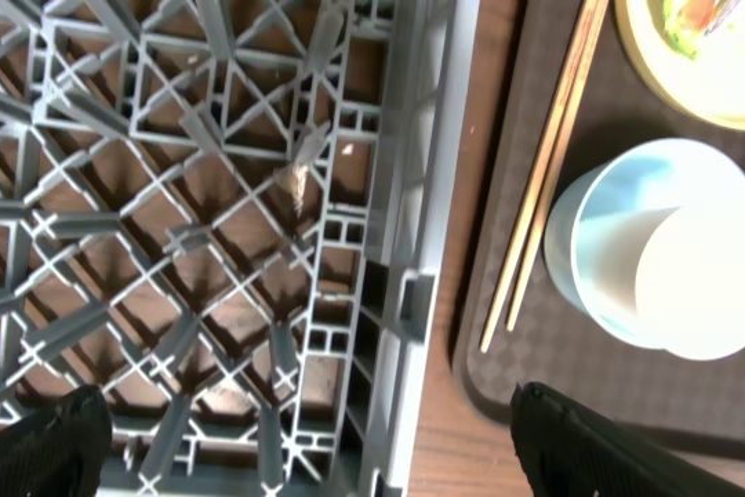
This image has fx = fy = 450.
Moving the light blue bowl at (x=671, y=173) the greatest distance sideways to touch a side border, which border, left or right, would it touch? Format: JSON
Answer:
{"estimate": "left"}
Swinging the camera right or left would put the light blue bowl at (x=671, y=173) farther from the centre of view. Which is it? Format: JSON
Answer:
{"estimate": "left"}
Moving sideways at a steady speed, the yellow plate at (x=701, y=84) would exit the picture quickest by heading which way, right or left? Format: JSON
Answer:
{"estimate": "right"}
